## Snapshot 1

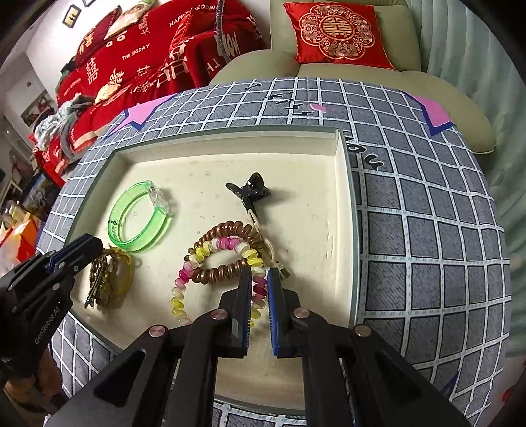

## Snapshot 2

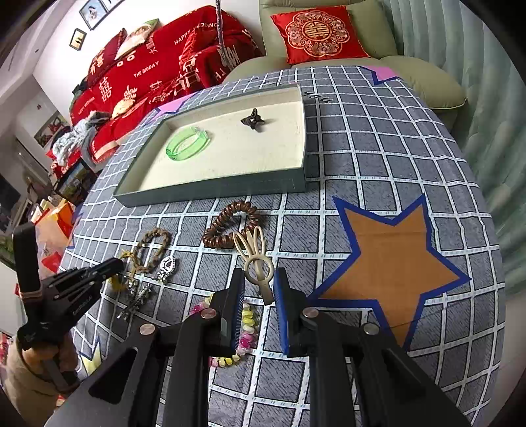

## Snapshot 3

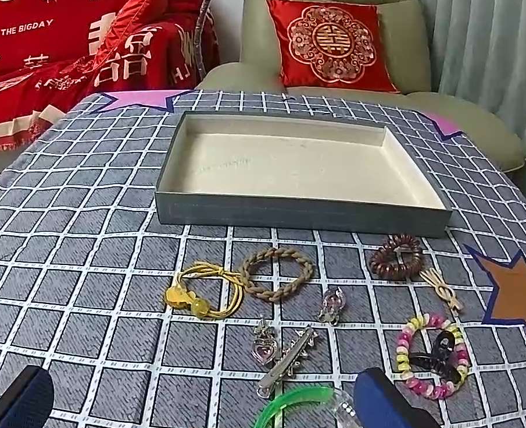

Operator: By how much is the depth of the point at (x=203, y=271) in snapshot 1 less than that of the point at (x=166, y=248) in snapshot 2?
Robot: 0.081 meters
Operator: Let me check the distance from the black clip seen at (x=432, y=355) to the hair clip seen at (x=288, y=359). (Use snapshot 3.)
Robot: Around 0.104 meters
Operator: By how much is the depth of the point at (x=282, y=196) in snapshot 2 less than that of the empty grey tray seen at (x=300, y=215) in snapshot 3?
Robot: 0.116 meters
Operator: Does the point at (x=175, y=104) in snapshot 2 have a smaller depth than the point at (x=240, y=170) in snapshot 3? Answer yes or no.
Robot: No
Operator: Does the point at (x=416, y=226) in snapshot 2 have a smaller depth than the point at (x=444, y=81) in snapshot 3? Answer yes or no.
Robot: Yes
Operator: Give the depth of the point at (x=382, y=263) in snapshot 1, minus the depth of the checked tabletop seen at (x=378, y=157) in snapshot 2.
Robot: -0.066 meters
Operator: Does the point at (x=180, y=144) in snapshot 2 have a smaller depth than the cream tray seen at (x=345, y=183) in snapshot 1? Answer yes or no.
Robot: No
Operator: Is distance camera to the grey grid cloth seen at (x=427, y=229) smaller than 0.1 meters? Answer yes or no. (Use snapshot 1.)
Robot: No
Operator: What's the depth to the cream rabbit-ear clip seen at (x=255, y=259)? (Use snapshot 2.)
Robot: Around 0.128 meters
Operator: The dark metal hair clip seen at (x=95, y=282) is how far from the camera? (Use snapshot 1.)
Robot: Around 0.142 meters
